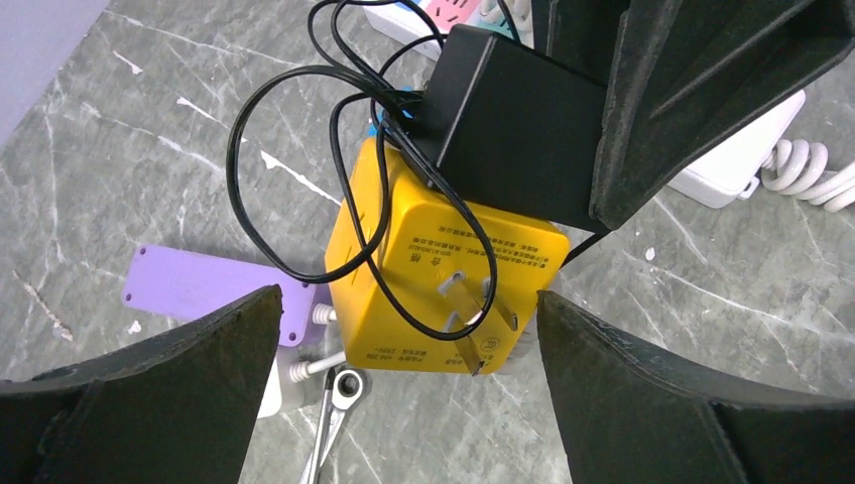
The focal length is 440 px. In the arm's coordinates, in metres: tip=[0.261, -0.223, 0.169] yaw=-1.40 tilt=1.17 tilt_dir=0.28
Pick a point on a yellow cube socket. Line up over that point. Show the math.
Yellow cube socket: pixel (429, 256)
Where the gripper would land: (408, 295)
Gap right in the picture ≈ 0.013 m
Gap up in the picture ≈ 0.007 m
Picture right, in the arm's axes = (cos(yaw), sin(yaw)) = (cos(-1.40), sin(-1.40)) = (0.170, -0.985)
Picture up, in the arm's axes = (-sin(yaw), cos(yaw)) = (0.985, 0.170)
Move = gap right * picture right + gap up * picture up = 0.013 * (0.170, -0.985) + 0.007 * (0.985, 0.170) = (0.009, -0.012) m
Target = tip + move = (0.261, -0.223) + (0.009, -0.012) = (0.270, -0.235) m
Length of the move = sqrt(0.009^2 + (-0.012)^2) = 0.015 m
Already lined up (within 0.02 m)? 0.015 < 0.02, so yes
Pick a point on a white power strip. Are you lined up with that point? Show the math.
White power strip: pixel (393, 19)
Where the gripper would land: (408, 295)
Gap right in the picture ≈ -0.051 m
Gap up in the picture ≈ 0.229 m
Picture right, in the arm's axes = (cos(yaw), sin(yaw)) = (cos(-1.40), sin(-1.40)) = (0.170, -0.985)
Picture up, in the arm's axes = (-sin(yaw), cos(yaw)) = (0.985, 0.170)
Move = gap right * picture right + gap up * picture up = -0.051 * (0.170, -0.985) + 0.229 * (0.985, 0.170) = (0.217, 0.089) m
Target = tip + move = (0.261, -0.223) + (0.217, 0.089) = (0.478, -0.134) m
Length of the move = sqrt(0.217^2 + 0.089^2) = 0.235 m
Lined up (within 0.02 m)? 0.235 >= 0.02, so no
